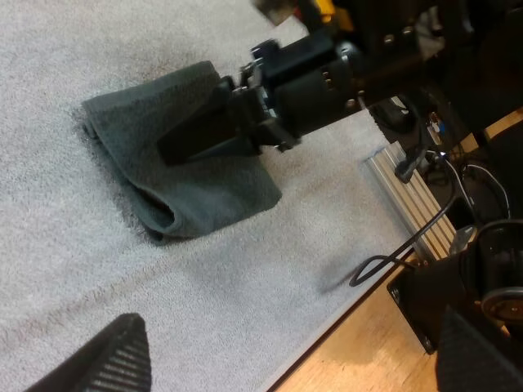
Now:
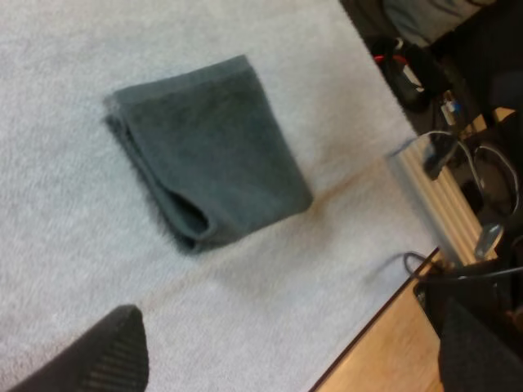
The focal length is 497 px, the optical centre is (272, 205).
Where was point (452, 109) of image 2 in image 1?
[438, 129]
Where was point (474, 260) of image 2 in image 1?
[446, 257]
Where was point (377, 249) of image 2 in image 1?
[350, 247]
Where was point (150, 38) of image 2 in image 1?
[128, 53]
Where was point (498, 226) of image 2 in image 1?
[471, 228]
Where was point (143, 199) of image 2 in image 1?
[117, 194]
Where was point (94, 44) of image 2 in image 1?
[74, 57]
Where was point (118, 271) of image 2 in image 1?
[92, 257]
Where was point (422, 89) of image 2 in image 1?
[407, 111]
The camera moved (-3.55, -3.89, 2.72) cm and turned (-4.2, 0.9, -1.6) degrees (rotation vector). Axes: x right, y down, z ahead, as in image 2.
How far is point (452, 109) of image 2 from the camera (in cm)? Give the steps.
Match in image 1: (438, 129)
Lens distortion: small
With the camera's turn undone = (438, 129) rotated by (4.2, -0.9, 1.6) degrees = (434, 96)
Disparity in x = 434 − 452 = -18 px
Pixels from centre = 434 − 272 = 162 px
Depth = (focal length × move right − pixels from centre × move ahead) ÷ disparity = (497 × (-3.55) − 162 × 2.72) ÷ (-18) = (-1764.35 − 440.64) ÷ (-18) = -2204.99 ÷ (-18) = 122.5 cm
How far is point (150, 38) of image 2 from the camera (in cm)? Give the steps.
Match in image 1: (128, 53)
Lens distortion: small
With the camera's turn undone = (128, 53) rotated by (4.2, -0.9, 1.6) degrees = (121, 7)
Disparity in y = 7 − 38 = -31 px
Pixels from centre = 7 − 205 = -198 px
Depth = (focal length × move down − pixels from centre × move ahead) ÷ disparity = (497 × (-3.89) − (-198) × 2.72) ÷ (-31) = (-1933.33 − (-538.56)) ÷ (-31) = -1394.77 ÷ (-31) = 45.0 cm
